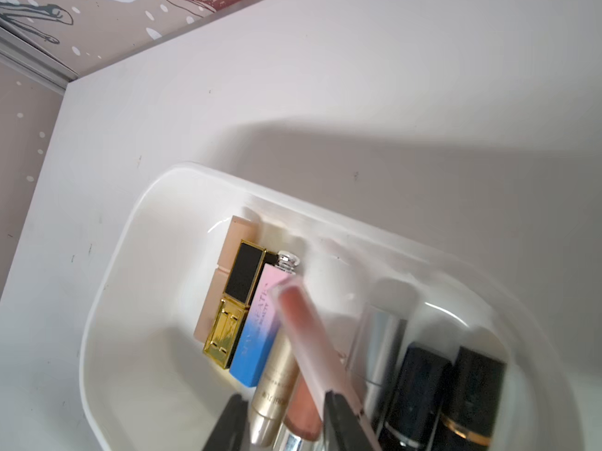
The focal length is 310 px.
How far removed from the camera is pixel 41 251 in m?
0.415

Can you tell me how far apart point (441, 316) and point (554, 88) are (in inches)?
4.79

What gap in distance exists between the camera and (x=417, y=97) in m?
0.201

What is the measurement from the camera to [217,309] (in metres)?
0.199

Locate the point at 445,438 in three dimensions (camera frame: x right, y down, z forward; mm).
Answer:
(61, 85, 136)

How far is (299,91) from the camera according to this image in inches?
9.87

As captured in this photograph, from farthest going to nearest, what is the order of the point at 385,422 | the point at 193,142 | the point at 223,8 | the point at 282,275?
1. the point at 223,8
2. the point at 193,142
3. the point at 282,275
4. the point at 385,422

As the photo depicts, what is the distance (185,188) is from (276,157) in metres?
0.074

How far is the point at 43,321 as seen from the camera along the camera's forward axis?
365mm

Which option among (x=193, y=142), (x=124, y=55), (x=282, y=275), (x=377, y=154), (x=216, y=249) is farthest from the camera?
(x=124, y=55)

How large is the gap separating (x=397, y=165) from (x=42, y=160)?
24.96 inches

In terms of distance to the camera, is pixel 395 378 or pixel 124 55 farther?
pixel 124 55

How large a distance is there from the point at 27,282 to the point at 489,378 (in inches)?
21.36

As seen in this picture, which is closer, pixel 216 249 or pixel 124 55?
pixel 216 249

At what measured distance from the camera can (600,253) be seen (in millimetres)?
143

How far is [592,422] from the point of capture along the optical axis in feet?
0.429

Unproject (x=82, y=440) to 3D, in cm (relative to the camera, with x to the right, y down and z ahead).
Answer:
(-20.7, 18.9, 27.7)

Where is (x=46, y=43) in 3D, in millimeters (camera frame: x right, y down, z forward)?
(-424, -282, 496)

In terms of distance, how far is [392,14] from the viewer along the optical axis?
0.227 meters

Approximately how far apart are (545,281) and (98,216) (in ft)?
1.361

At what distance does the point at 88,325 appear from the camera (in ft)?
0.654

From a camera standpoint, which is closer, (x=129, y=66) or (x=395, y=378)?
(x=395, y=378)

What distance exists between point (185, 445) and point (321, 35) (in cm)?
29.4
